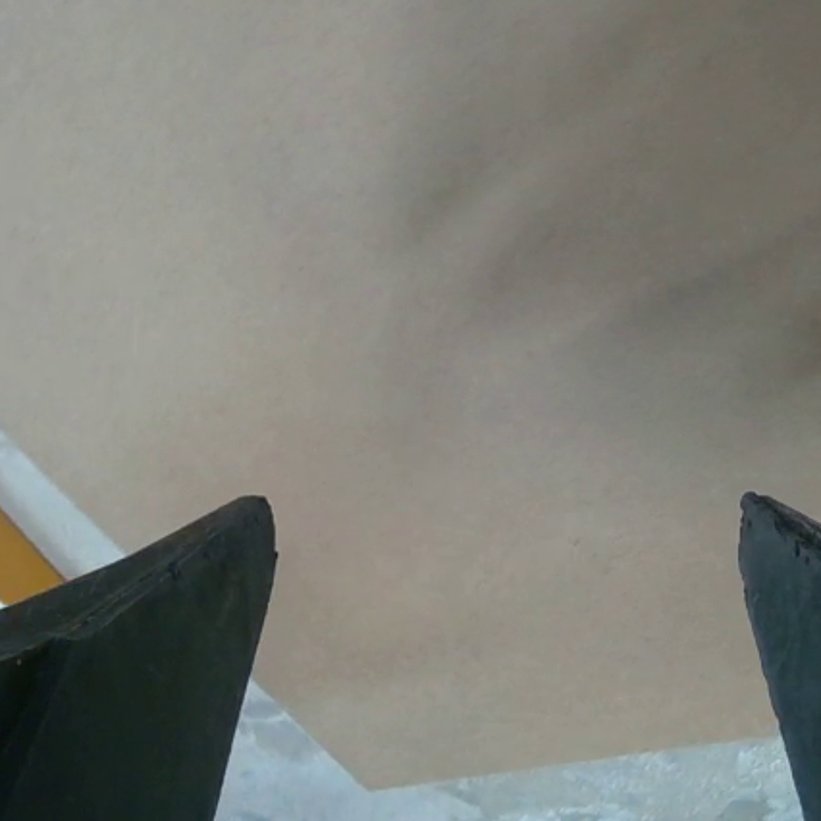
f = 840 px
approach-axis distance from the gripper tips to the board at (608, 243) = 4.6 cm.
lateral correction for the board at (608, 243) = Right: 2.0 cm.
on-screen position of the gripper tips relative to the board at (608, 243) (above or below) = Below.
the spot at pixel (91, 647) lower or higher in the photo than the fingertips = Lower.
